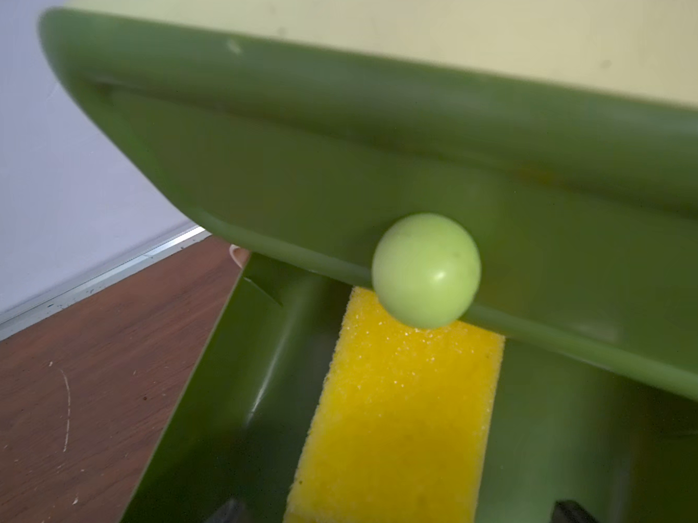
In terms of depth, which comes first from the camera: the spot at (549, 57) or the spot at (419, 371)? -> The spot at (549, 57)
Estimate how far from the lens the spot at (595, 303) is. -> Around 2.8 in
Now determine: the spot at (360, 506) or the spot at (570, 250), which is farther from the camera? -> The spot at (360, 506)
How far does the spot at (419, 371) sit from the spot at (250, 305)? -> Around 3.5 in
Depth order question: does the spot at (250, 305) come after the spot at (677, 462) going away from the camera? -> Yes
